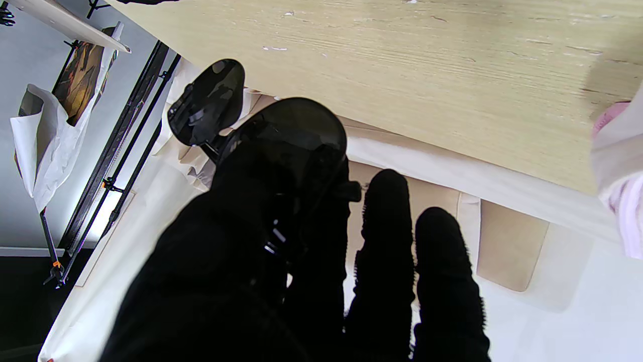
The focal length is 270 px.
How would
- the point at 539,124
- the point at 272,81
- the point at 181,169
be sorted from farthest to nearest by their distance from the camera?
the point at 181,169, the point at 272,81, the point at 539,124

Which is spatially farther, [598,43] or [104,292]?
[104,292]

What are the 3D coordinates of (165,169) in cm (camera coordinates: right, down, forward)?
(-50.0, -5.8, 94.1)

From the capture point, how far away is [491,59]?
0.853 feet

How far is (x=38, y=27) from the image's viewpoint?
2.20m

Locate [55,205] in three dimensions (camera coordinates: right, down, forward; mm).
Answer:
(-2372, 185, 2514)

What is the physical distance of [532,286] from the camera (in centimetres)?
38.3

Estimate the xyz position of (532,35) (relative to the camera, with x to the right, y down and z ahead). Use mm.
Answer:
(175, -118, 213)

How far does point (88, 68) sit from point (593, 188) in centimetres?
297.1

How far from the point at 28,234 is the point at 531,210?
3.88m

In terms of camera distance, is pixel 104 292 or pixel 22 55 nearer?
pixel 104 292

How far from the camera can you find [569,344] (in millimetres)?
347

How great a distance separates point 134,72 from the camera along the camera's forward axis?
2758 mm

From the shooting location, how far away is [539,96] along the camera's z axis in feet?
0.90

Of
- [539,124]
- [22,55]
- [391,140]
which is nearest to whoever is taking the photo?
[539,124]

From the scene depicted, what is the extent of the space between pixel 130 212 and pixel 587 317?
1.10 m

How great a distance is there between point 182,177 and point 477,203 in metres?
0.82

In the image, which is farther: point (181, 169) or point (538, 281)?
point (181, 169)

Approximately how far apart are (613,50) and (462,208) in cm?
29.6

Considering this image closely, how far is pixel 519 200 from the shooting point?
1.392ft

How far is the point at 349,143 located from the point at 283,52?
9.01 inches

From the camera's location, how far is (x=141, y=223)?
0.85 metres

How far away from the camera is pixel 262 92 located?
85.4 centimetres
